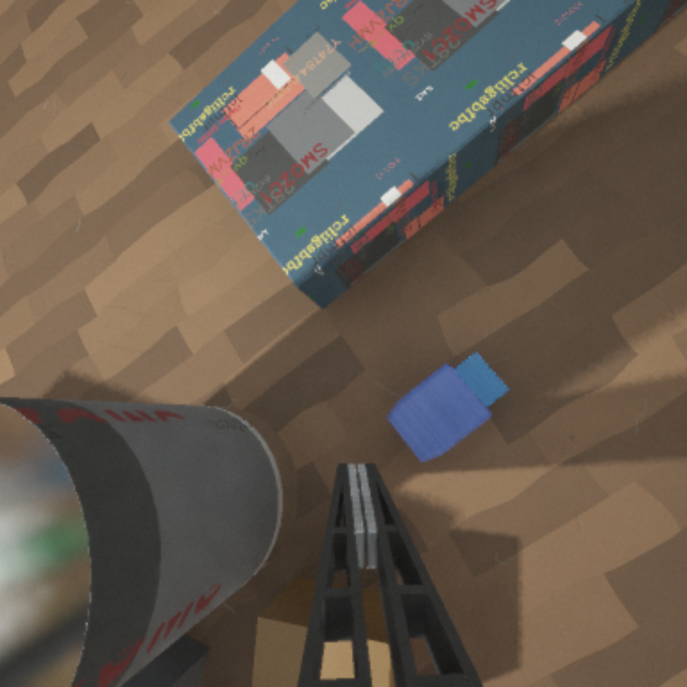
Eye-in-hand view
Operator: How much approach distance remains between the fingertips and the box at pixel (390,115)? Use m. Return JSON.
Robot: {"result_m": 0.029}
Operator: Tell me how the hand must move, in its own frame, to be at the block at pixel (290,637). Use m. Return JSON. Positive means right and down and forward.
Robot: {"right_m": -0.019, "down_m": 0.028, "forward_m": -0.030}
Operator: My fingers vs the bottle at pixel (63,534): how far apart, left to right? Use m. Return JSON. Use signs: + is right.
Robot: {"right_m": -0.048}
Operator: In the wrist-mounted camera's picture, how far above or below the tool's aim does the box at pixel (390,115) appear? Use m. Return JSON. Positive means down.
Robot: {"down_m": -0.109}
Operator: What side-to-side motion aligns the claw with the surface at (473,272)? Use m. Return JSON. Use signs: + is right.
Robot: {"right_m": 0.042}
